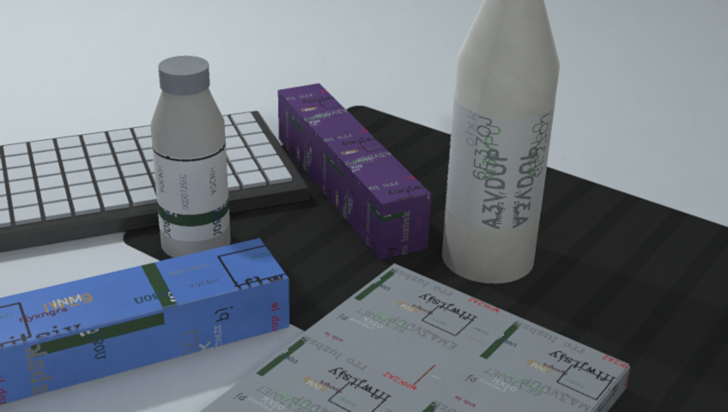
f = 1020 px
Is point (90,322) in front of point (716,8), as seen from the camera? (Y/N) -> Y.
distance camera point (115,272)
[mm] A rough figure will do. -> 578 mm.
What distance is the bottle near (190,160) from the camera at? [mm] A rough figure will do. -> 617 mm.
I'd like the distance from the camera to the box near (354,172). [mm] A rough figure will do. -> 672 mm.
